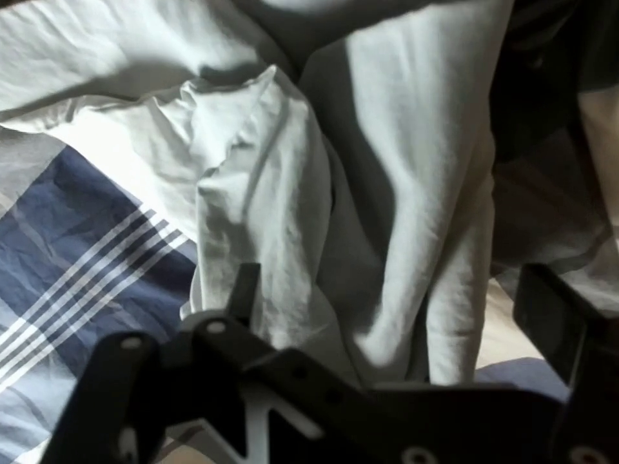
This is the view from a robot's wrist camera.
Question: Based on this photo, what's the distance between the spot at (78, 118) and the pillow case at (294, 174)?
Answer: Approx. 14.0 centimeters.

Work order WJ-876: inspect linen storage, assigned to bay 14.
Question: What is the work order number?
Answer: It is WJ-876.

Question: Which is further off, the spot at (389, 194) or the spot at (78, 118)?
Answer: The spot at (78, 118).

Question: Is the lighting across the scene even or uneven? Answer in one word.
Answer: Uneven

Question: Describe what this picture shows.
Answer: A black gripper is positioned over a crumpled pale grey cloth lying on checked fabric with blue, white, beige and dark areas.

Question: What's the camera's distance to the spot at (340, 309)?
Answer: Approx. 21.3 centimeters.

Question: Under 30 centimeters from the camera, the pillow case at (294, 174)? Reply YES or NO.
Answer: YES.

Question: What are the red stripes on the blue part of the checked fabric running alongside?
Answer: The stripes on the blue part of the fabric are white, not red, and they run beside the crumpled pale cloth.

